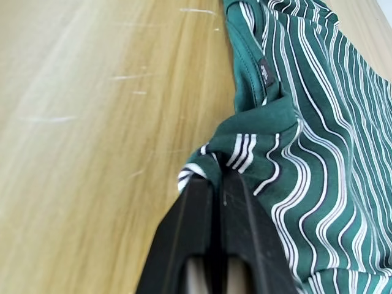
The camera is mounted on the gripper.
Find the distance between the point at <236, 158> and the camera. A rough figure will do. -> 10 cm
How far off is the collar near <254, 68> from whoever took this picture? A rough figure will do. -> 15 cm
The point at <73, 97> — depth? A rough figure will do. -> 11 cm
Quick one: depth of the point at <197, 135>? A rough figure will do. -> 13 cm
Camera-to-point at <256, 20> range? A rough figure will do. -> 18 cm
